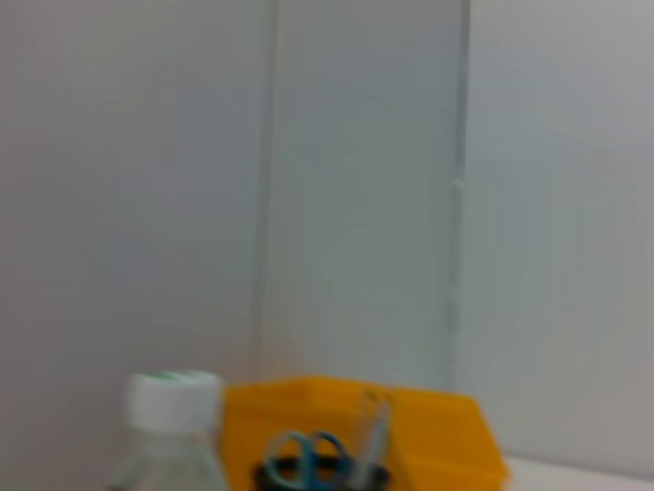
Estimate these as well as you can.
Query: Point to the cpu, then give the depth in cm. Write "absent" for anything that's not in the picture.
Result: absent
Query: Give me the range from the camera to the point at (400, 250).
Result: 87.3 cm
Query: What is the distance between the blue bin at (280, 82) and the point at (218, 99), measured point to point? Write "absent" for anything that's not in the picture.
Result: absent
Query: Camera distance of the point at (523, 137)?
Result: 90.9 cm
Query: Which of these is closer to the viewer: the point at (47, 351) or the yellow bin at (435, 439)? Write "absent" for anything that's not in the picture.
Result: the point at (47, 351)
